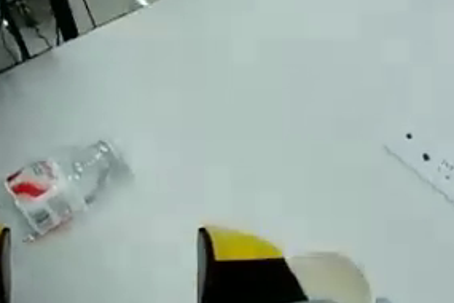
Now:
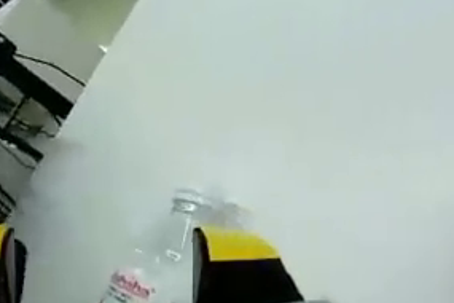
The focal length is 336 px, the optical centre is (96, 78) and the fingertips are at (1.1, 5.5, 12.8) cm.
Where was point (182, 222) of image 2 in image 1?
[95, 153]
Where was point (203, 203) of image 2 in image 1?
[112, 151]
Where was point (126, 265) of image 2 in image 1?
[50, 157]
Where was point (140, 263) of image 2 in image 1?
[57, 162]
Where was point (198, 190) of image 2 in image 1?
[115, 142]
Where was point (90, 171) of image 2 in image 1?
[60, 89]
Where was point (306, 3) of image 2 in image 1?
[275, 89]
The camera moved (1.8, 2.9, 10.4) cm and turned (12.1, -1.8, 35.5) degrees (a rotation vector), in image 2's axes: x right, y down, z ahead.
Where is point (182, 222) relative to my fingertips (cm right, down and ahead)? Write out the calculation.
Same point in image 1: (95, 153)
Lens distortion: too large to triangulate
Depth ≈ 17.6 cm
Right of the camera ≈ 4.9 cm
Down from the camera ≈ 8.3 cm
From the fingertips = (right, down, depth) - fingertips = (4.9, 8.3, 17.6) - (1.1, 5.5, 12.8) = (3.8, 2.8, 4.8) cm
Between the fingers? no
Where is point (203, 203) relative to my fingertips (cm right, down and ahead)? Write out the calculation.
Same point in image 1: (112, 151)
Lens distortion: too large to triangulate
Depth ≈ 17.8 cm
Right of the camera ≈ 6.2 cm
Down from the camera ≈ 7.3 cm
From the fingertips = (right, down, depth) - fingertips = (6.2, 7.3, 17.8) - (1.1, 5.5, 12.8) = (5.1, 1.8, 5.0) cm
Between the fingers? no
